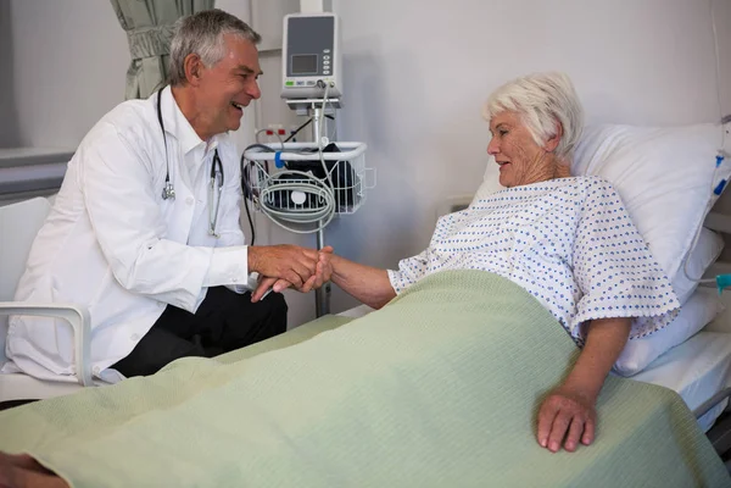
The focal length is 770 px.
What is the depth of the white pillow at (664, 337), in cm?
188.6
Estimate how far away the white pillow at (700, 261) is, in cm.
201.0
